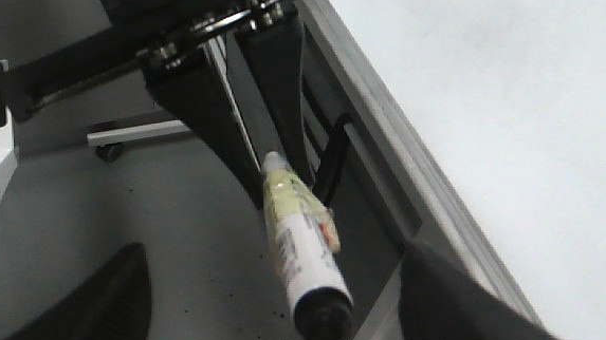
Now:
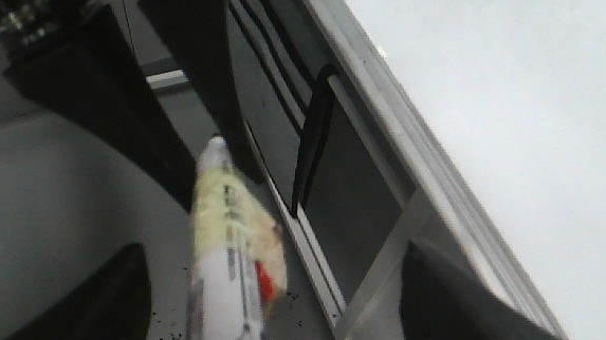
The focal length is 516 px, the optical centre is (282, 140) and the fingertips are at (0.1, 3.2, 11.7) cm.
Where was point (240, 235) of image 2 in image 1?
[307, 208]
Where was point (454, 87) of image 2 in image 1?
[459, 132]
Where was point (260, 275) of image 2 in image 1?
[323, 233]
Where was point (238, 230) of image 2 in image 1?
[305, 205]
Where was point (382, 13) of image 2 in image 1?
[399, 69]
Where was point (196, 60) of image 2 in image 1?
[276, 88]
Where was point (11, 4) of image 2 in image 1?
[162, 41]
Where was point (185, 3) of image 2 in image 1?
[272, 49]
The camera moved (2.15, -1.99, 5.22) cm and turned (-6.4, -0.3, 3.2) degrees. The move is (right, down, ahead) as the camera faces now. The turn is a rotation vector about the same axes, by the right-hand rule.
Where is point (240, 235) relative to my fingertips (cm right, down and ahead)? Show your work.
In image 1: (307, 208)
Lens distortion: small
With the camera's turn undone = (307, 208) rotated by (6.4, 0.3, -3.2) degrees = (312, 148)
Parallax in y = 148 - 235 = -87 px
Pixels from centre = 148 - 140 = 8 px
Depth = (focal length · move down - pixels from centre · move ahead) / parallax = (516 · (-1.99) - 8 · 5.22) / (-87) = (-1026.84 - 41.76) / (-87) = -1068.6 / (-87) = 12.3 cm
Right of the camera = (x - centre x) · depth / focal length = (240 - 282) · 12.3 / 516 = -1.0 cm
Down from the camera = (y - centre y) · depth / focal length = (235 - 140) · 12.3 / 516 = 2.3 cm
From the fingertips = (right, down, depth) - fingertips = (-1.0, 2.3, 12.3) - (0.1, 3.2, 11.7) = (-1.1, -0.9, 0.6) cm
If I closed now, would that point be between the fingertips? maybe
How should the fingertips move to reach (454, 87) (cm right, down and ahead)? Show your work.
In image 1: (459, 132)
Lens distortion: small
With the camera's turn undone = (459, 132) rotated by (6.4, 0.3, -3.2) degrees = (461, 64)
Parallax in y = 64 - 87 = -23 px
Pixels from centre = 64 - 140 = -76 px
Depth = (focal length · move down - pixels from centre · move ahead) / parallax = (516 · (-1.99) - (-76) · 5.22) / (-23) = (-1026.84 - (-396.72)) / (-23) = -630.12 / (-23) = 27.4 cm
Right of the camera = (x - centre x) · depth / focal length = (454 - 282) · 27.4 / 516 = 9.1 cm
Down from the camera = (y - centre y) · depth / focal length = (87 - 140) · 27.4 / 516 = -2.8 cm
From the fingertips = (right, down, depth) - fingertips = (9.1, -2.8, 27.4) - (0.1, 3.2, 11.7) = (9.0, -6.0, 15.7) cm
If I closed now, would that point be between the fingertips? no
